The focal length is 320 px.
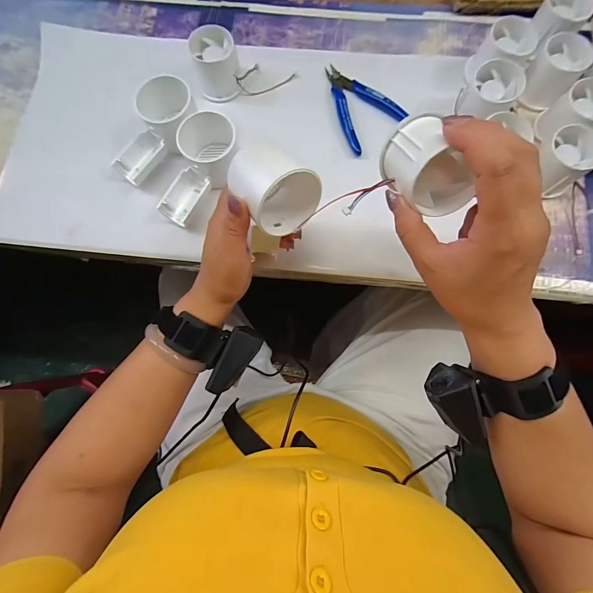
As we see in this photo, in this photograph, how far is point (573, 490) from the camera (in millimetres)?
255

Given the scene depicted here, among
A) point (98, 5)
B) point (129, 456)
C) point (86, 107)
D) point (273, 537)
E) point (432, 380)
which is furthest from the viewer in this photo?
point (98, 5)

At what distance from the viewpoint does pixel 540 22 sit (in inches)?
14.48

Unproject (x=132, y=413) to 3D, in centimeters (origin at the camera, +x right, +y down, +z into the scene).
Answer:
(-15.6, 11.1, 30.6)

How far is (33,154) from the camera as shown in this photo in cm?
38.4

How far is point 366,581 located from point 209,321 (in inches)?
8.72

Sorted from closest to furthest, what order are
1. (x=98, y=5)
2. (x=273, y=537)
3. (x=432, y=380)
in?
(x=273, y=537) < (x=432, y=380) < (x=98, y=5)

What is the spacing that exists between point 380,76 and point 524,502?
469mm

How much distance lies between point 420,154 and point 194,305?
0.731 feet

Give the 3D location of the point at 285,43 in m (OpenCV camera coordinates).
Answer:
(-0.014, -0.327, 0.417)

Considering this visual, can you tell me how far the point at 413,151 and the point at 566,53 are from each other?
31.5cm

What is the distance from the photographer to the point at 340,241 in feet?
1.154

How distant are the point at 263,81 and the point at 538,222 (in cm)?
35.4

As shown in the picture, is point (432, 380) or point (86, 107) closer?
point (432, 380)

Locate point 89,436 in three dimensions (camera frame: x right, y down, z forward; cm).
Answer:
(-17.8, 12.0, 27.7)

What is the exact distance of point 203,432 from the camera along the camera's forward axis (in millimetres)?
431

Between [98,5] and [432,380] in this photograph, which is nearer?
[432,380]

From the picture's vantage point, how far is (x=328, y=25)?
16.50 inches

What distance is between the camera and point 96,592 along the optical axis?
0.168m

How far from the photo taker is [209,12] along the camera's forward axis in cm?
42.6

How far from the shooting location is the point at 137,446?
0.311 m

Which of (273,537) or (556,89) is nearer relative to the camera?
(273,537)

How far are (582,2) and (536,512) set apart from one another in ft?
1.723
